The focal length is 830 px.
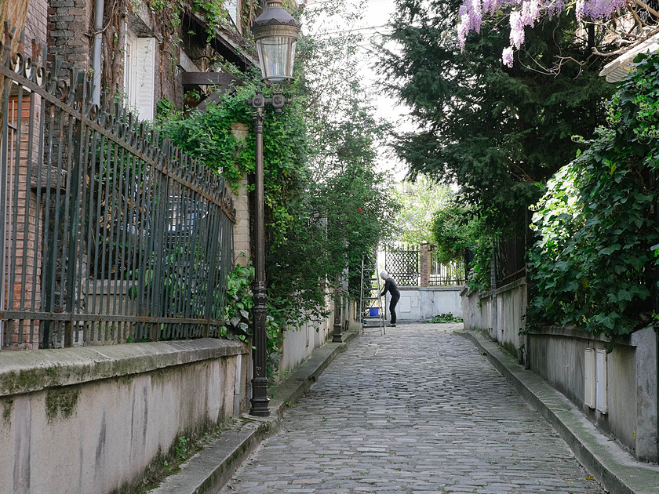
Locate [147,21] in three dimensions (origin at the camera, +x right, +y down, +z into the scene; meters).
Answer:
(-2.85, -3.53, 13.13)

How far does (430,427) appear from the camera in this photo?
9.39 meters

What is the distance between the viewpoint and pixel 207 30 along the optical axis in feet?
47.5

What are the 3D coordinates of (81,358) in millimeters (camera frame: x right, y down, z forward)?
(-1331, 601, 4523)

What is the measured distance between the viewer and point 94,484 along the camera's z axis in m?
4.74

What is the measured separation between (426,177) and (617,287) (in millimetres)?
6528

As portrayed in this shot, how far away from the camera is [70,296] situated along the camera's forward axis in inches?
186

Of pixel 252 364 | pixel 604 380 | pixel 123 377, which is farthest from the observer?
pixel 252 364

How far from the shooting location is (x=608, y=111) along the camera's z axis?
7.26 m

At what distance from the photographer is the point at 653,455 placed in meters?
6.63

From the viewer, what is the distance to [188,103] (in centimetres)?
1590

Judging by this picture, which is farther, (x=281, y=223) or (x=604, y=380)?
(x=281, y=223)

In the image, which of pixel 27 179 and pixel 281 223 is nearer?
pixel 27 179

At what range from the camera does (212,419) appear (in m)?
7.93

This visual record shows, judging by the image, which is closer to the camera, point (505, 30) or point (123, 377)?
point (123, 377)

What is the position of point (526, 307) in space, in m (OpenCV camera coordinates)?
(3.26, 1.01, 13.76)

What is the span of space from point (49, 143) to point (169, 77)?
10.2m

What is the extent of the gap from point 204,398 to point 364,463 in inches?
61.2

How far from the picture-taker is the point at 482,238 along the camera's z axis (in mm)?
19602

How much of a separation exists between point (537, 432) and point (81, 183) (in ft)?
20.1

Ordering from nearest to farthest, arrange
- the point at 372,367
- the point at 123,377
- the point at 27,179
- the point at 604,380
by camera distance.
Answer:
the point at 27,179 → the point at 123,377 → the point at 604,380 → the point at 372,367

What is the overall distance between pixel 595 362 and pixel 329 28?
8208 millimetres

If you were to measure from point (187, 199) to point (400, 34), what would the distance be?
6963mm
